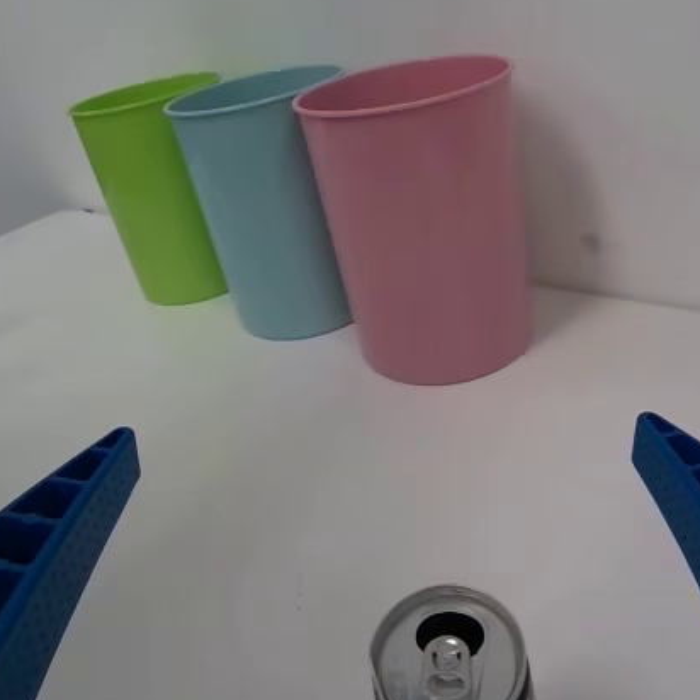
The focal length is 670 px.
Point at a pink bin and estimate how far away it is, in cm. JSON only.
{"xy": [422, 199], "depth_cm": 45.0}
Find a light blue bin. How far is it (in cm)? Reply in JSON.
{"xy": [254, 180], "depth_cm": 54.7}
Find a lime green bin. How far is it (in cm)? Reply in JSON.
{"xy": [129, 146], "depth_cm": 65.2}
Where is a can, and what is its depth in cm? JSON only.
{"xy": [449, 685], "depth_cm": 21.1}
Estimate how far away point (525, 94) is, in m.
0.553
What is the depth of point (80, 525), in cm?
10.8
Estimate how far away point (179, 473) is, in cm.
47.8
